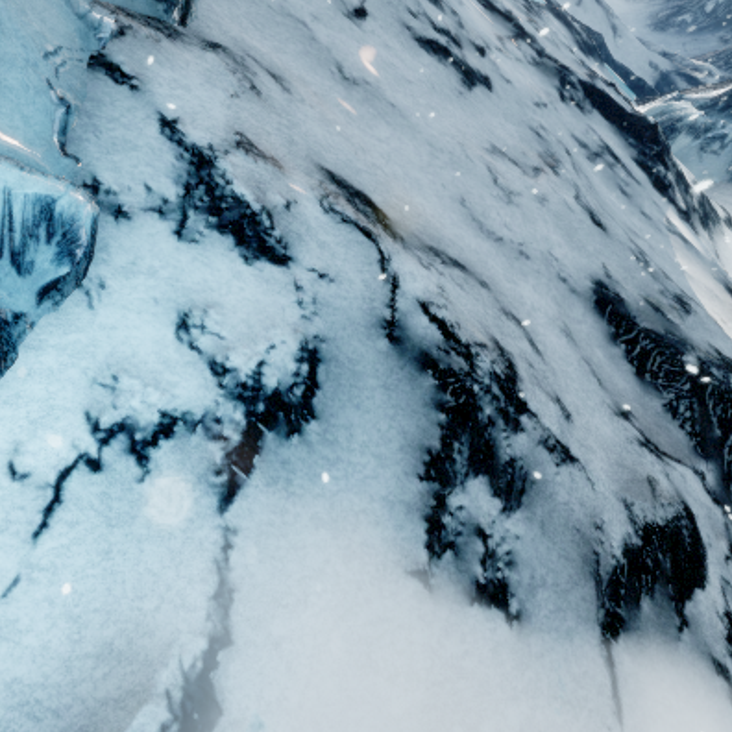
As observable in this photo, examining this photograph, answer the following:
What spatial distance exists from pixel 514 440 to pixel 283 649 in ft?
9.47

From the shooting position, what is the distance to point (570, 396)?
268 inches

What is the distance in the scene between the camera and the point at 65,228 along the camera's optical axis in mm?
3239

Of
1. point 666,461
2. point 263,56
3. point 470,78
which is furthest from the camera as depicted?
point 470,78

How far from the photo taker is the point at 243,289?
4.22 metres

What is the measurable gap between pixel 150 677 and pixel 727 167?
99.6ft

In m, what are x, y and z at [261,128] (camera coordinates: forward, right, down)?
(5.43, -1.00, -2.28)

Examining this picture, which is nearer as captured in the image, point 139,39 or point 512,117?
point 139,39

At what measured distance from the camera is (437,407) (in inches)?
199

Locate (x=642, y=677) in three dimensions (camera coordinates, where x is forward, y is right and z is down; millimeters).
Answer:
(5384, 2306, 2598)

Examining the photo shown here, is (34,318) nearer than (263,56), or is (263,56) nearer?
(34,318)

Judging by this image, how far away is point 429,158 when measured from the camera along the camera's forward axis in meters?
8.24

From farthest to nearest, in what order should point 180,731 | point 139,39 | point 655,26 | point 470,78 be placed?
1. point 655,26
2. point 470,78
3. point 139,39
4. point 180,731

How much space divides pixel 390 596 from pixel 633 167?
54.3 ft

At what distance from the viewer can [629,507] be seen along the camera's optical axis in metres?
6.21

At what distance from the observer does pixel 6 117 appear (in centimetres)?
349

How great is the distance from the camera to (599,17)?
1749 inches

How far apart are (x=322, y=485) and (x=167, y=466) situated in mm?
1137

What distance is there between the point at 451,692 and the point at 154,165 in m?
4.15

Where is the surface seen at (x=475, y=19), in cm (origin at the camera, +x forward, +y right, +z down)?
(1586, 302, -961)

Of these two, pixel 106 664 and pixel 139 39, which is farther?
pixel 139 39

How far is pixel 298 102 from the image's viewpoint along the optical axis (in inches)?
255

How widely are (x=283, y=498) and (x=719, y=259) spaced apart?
19.9 m
